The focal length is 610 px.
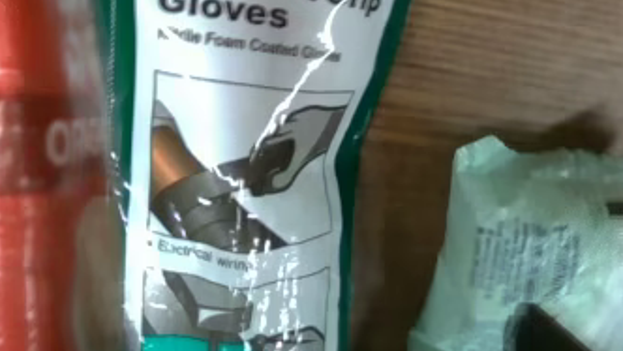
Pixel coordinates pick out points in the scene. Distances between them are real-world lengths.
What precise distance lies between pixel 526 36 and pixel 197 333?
0.387ft

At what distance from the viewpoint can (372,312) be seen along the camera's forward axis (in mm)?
185

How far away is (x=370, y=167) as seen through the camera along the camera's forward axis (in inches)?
6.70

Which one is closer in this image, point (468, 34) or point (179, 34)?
point (179, 34)

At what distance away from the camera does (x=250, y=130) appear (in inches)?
5.58

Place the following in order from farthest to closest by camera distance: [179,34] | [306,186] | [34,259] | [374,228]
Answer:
[374,228] → [306,186] → [179,34] → [34,259]

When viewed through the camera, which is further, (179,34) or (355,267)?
(355,267)

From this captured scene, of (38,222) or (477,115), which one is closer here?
(38,222)

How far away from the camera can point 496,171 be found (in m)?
0.15

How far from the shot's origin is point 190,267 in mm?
151

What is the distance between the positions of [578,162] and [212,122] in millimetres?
94

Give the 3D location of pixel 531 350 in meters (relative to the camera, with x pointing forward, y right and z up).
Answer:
(0.085, 0.030, -0.024)

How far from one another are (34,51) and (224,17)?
0.07m

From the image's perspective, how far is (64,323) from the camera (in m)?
0.07

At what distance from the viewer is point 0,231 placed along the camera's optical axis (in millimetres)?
67

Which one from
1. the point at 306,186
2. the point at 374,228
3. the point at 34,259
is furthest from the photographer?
the point at 374,228

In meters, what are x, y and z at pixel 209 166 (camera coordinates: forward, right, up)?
(0.142, -0.024, 0.002)

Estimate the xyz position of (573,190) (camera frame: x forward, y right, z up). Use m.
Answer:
(0.150, 0.065, -0.004)

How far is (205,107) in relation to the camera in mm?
138

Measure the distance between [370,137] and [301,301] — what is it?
0.155 feet

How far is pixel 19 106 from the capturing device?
0.07 meters

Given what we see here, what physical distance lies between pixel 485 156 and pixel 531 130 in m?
0.04
